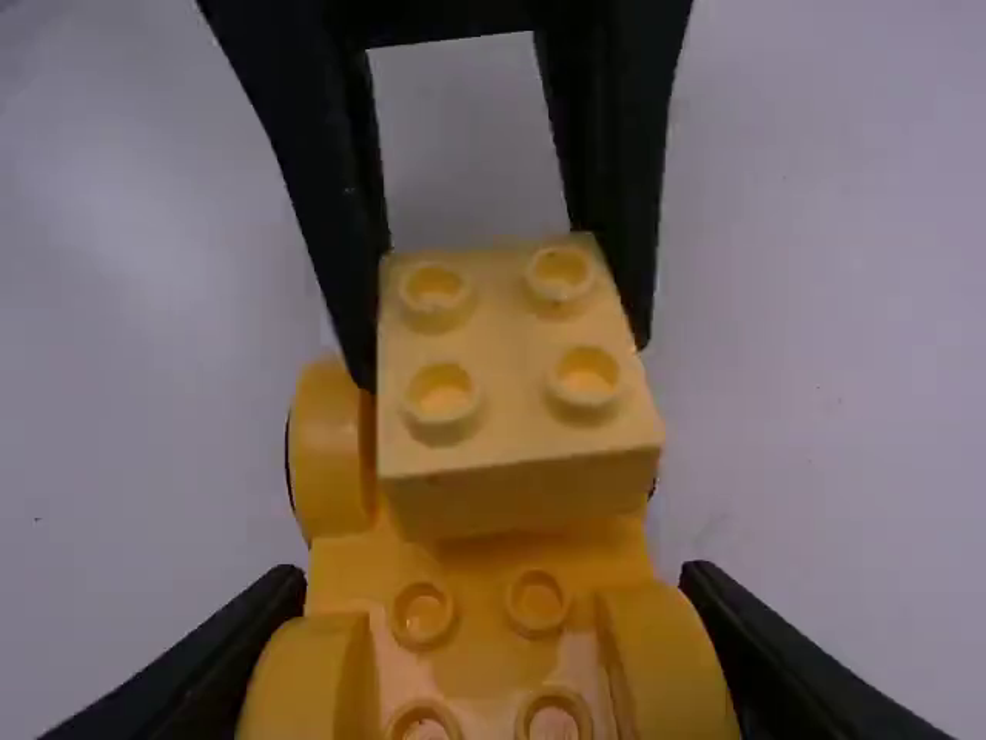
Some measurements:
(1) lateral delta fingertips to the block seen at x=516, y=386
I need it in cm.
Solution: Right 0.2 centimeters.
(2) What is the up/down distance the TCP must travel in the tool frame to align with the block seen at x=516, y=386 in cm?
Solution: Up 4.1 centimeters.
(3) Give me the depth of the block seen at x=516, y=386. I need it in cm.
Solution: 7.1 centimeters.
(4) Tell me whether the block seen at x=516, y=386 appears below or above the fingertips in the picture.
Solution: Above.
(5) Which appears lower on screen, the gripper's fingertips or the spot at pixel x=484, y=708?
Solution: The spot at pixel x=484, y=708.
